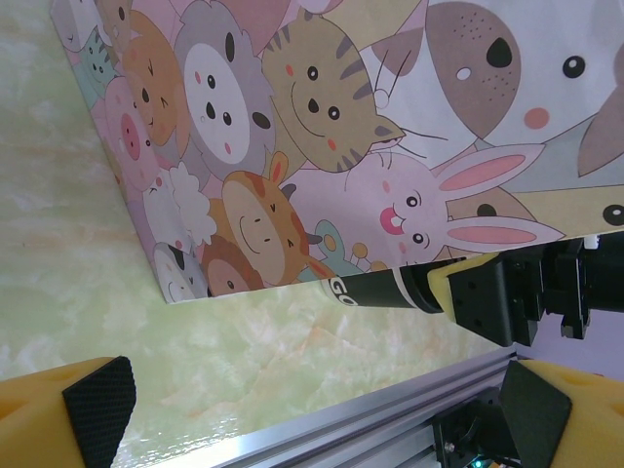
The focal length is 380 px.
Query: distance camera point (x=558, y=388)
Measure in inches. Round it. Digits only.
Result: 3
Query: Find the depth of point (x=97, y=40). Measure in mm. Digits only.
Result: 222
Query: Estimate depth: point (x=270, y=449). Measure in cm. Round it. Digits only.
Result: 31
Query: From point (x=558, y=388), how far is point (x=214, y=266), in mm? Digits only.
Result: 176
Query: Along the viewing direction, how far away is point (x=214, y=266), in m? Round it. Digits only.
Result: 0.22
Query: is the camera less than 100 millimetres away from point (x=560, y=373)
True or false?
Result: true
